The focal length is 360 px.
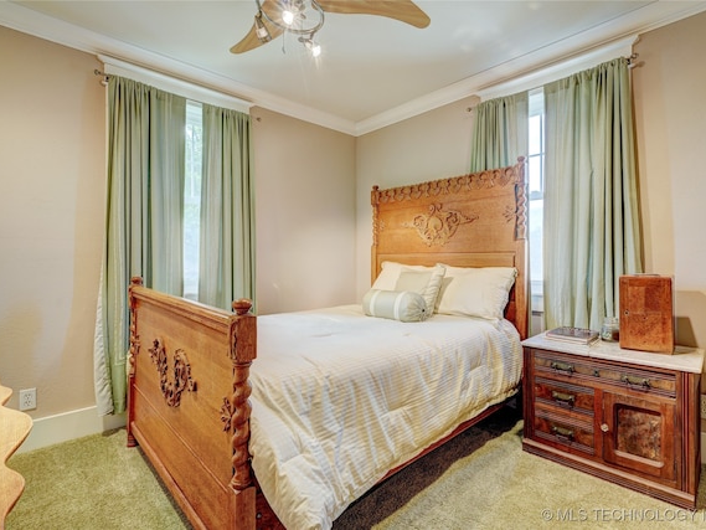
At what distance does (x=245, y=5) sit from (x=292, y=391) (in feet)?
7.24

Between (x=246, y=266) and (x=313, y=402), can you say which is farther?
(x=246, y=266)

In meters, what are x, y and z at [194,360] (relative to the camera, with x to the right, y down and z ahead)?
(-0.65, 0.39, 1.51)

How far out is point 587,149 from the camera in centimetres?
232

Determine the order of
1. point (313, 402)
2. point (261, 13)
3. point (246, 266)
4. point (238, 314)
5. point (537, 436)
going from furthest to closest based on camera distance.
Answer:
point (246, 266) > point (537, 436) > point (261, 13) > point (313, 402) > point (238, 314)

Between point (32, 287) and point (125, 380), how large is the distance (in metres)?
0.82

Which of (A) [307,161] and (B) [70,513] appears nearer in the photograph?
(B) [70,513]

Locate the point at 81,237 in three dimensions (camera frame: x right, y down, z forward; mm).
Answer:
(-1825, -184, 2515)

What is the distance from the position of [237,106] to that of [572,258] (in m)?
2.96

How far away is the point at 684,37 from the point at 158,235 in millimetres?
3627

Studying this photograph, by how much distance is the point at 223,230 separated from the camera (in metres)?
3.05

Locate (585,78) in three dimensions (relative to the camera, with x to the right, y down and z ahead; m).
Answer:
(1.57, -1.26, 2.34)

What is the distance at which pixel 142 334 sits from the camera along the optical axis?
2207 mm

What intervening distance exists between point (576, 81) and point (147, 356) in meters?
3.27

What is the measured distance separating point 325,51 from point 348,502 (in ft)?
9.07

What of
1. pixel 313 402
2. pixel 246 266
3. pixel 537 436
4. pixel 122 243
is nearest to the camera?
pixel 313 402

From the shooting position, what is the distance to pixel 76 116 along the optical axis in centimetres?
249

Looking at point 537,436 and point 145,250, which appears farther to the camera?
point 145,250

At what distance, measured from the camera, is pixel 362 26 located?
2.33 metres

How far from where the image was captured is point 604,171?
2208 mm

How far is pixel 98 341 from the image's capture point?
2489mm

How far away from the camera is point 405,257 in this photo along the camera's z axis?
3.42m

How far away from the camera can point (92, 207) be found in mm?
2550
